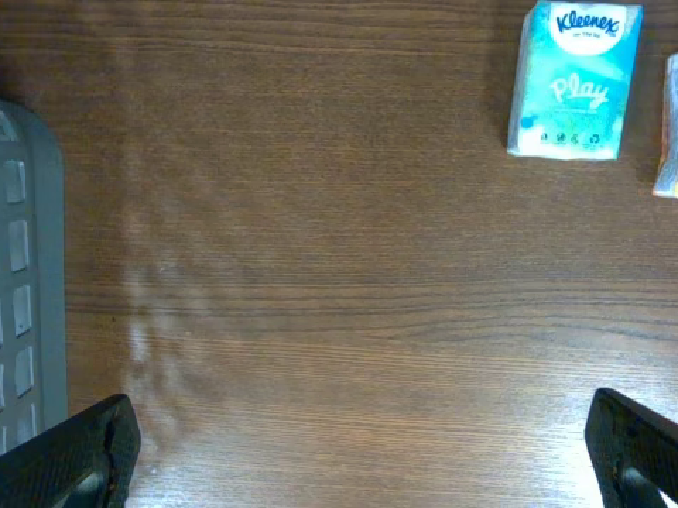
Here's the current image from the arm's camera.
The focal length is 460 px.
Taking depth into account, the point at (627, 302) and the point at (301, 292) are 7.9 inches apart.
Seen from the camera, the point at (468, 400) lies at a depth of 11.5 inches.
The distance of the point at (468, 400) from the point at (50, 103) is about 12.7 inches.
